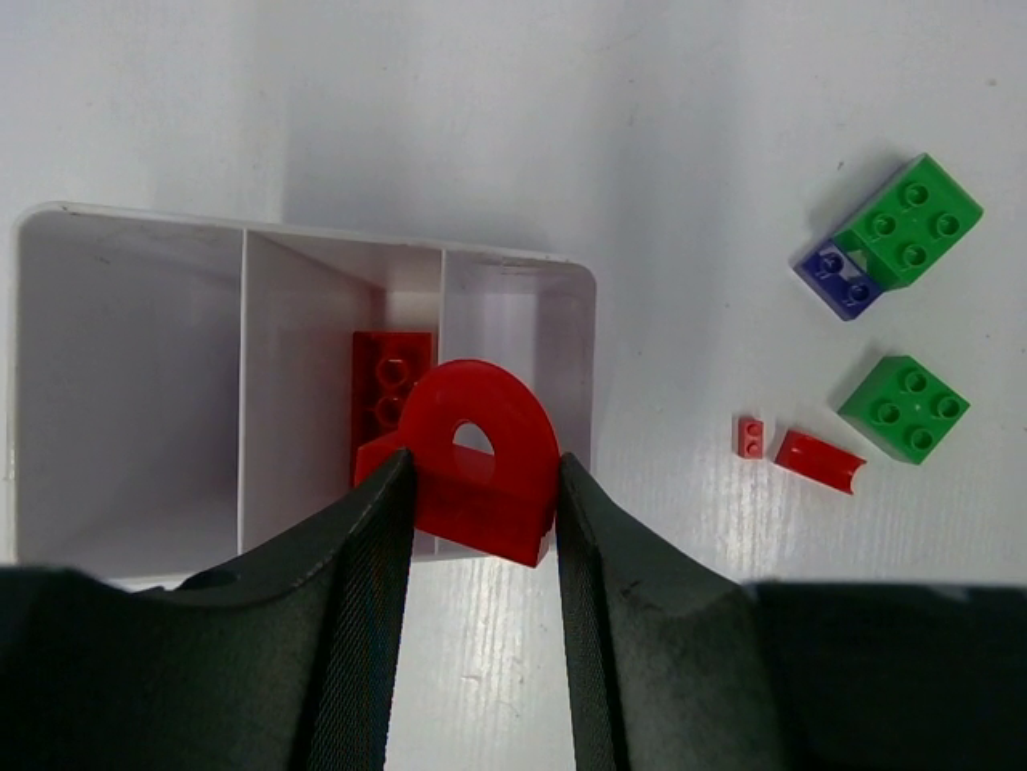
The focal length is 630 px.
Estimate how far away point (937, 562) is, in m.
0.26
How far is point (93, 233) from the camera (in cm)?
16.5
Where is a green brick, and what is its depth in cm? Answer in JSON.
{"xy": [904, 407], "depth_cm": 24.6}
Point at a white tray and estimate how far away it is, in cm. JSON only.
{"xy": [129, 225], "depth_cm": 16.3}
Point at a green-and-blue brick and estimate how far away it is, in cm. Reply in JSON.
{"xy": [891, 233], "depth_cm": 23.1}
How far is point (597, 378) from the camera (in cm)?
27.3
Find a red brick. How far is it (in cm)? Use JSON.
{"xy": [389, 387], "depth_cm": 25.3}
